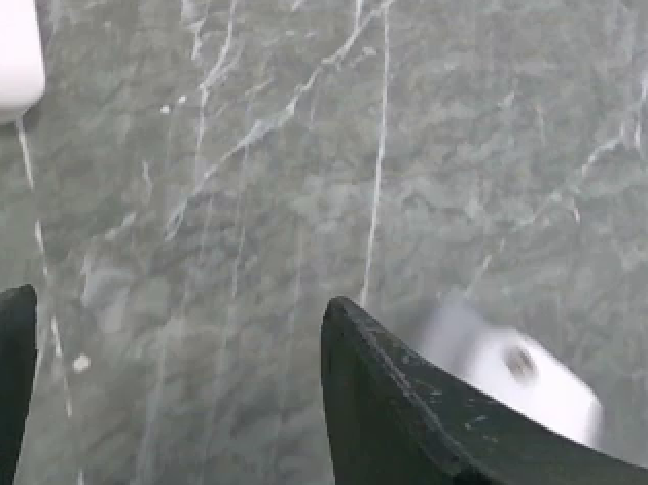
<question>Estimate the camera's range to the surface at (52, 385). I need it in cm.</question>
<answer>32 centimetres</answer>
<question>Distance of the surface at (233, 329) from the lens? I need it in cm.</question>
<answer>37 centimetres</answer>
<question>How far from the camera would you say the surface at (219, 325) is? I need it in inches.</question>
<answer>14 inches</answer>
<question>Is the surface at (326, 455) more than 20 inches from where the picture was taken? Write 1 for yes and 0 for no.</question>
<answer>0</answer>
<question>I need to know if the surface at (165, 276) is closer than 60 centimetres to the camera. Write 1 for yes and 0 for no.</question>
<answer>1</answer>
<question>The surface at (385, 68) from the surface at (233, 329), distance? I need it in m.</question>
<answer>0.17 metres</answer>
